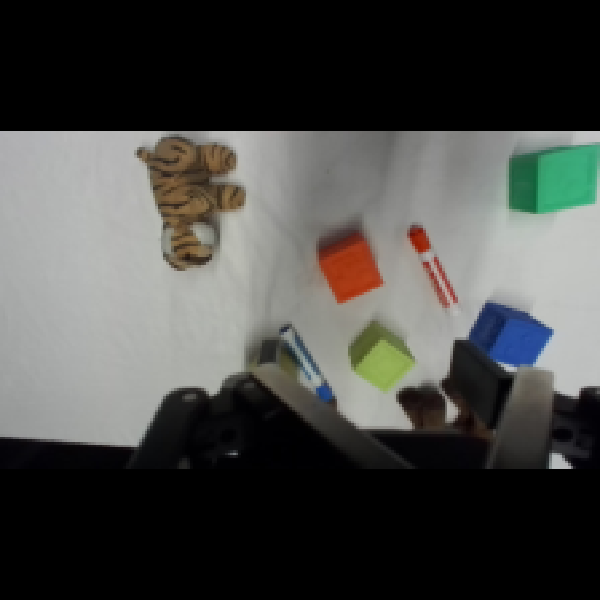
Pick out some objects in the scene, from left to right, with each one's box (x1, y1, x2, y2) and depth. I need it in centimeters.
1. brown plush toy: [137, 137, 246, 271]; 31.6 cm
2. blue marker: [279, 324, 335, 402]; 42.9 cm
3. orange-red cube: [319, 233, 383, 303]; 35.6 cm
4. green block: [351, 321, 415, 391]; 39.2 cm
5. red marker: [410, 225, 461, 316]; 39.6 cm
6. blue cube: [469, 303, 554, 367]; 37.3 cm
7. green block: [509, 145, 600, 214]; 31.5 cm

